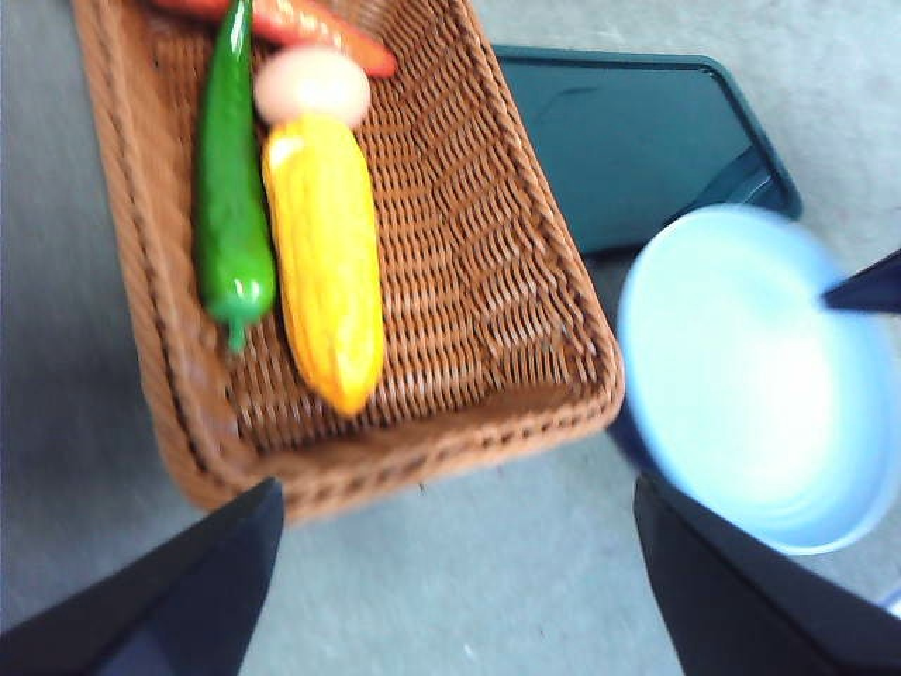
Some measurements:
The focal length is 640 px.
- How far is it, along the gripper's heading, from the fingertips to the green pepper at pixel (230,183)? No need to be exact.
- 18 cm
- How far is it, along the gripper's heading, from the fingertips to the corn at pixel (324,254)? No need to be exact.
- 16 cm
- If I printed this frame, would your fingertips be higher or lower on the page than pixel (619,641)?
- Higher
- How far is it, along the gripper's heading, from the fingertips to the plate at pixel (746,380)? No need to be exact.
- 27 cm
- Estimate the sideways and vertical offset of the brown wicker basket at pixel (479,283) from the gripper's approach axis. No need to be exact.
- 1 cm right; 2 cm down
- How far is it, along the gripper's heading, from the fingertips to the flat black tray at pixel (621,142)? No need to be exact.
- 38 cm
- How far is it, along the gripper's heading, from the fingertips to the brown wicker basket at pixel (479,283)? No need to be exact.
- 23 cm
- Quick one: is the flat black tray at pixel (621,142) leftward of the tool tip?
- No
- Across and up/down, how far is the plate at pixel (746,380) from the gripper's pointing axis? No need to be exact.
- 18 cm right; 10 cm down
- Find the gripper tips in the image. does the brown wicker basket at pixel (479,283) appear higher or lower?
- Higher
